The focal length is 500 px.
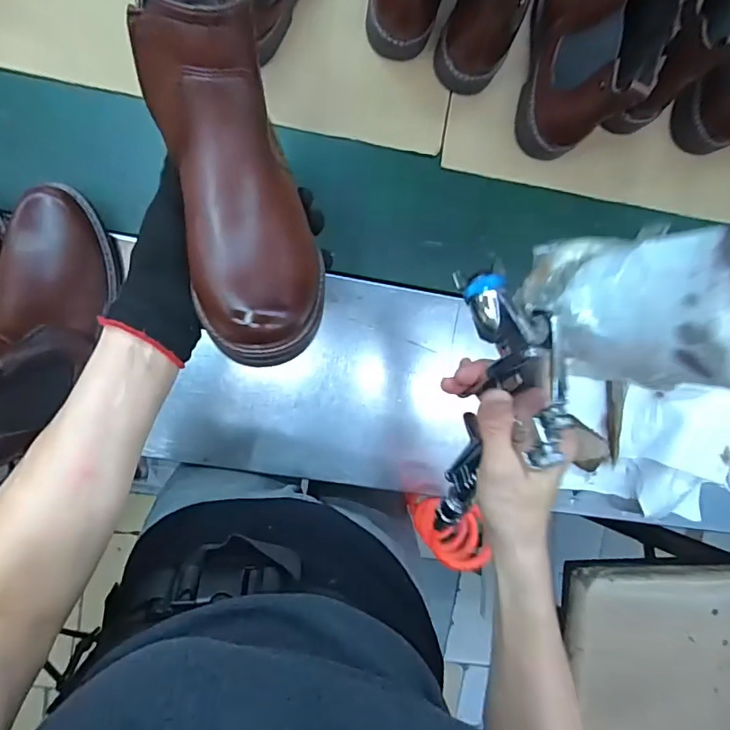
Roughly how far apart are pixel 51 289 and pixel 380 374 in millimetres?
339

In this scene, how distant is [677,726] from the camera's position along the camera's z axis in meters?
0.759

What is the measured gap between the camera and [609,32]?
442 mm

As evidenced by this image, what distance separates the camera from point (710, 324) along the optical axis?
0.221 metres

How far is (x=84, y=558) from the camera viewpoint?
1.049ft

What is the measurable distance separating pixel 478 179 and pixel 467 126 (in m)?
0.059

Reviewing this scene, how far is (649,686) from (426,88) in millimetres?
913

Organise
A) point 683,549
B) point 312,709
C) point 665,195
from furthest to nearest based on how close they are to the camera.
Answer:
point 683,549 > point 665,195 > point 312,709

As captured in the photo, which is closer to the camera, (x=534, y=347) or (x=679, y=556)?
(x=534, y=347)

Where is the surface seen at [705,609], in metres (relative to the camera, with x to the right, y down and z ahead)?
(0.481, 0.344, 0.708)

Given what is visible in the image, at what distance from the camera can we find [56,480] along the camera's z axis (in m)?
0.309

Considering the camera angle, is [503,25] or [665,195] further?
[665,195]

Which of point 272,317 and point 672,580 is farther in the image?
point 672,580

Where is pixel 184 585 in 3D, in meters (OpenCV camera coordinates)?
(-0.129, 0.155, 0.352)

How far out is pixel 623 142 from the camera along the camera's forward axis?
586mm

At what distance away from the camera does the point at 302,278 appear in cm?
32.1

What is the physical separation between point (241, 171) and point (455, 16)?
337 mm

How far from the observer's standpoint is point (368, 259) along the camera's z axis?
23.18 inches

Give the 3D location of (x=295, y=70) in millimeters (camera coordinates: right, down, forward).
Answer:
(-77, -324, 544)

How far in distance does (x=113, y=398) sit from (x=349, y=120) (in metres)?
0.407

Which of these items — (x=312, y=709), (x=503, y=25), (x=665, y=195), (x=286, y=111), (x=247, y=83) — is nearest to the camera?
(x=312, y=709)

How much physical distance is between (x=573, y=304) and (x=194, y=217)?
9.21 inches

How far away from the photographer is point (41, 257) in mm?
463
